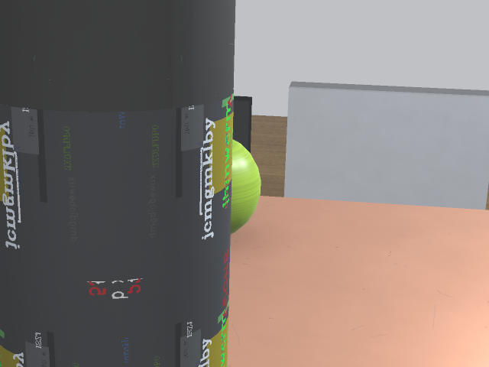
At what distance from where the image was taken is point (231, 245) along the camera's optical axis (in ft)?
1.804

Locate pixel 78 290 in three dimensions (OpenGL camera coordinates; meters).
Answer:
(-0.052, -0.033, -0.238)

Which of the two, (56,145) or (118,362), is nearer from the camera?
(56,145)

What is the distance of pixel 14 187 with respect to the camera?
234mm

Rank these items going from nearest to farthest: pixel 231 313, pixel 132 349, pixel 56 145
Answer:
1. pixel 56 145
2. pixel 132 349
3. pixel 231 313

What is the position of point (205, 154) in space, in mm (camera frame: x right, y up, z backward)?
(-12, 9, -244)

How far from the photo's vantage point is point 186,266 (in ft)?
0.815

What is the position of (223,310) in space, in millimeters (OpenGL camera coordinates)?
(-8, -46, -275)

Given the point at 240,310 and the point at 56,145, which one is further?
the point at 240,310

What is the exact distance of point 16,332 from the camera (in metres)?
0.250

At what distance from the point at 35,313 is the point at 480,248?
15.59 inches

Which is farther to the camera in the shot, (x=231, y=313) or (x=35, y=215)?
(x=231, y=313)

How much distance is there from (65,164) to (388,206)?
456 millimetres

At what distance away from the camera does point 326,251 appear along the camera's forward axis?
54.5 centimetres

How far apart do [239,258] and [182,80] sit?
0.308m

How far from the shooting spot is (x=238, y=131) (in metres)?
3.710

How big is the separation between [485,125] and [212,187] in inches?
89.96

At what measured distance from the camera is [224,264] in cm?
26.9

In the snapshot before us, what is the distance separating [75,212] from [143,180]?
0.074 feet

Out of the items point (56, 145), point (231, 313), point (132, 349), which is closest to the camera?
point (56, 145)

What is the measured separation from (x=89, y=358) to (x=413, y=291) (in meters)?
0.285

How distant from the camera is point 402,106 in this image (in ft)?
7.911

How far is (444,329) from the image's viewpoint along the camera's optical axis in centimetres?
43.3
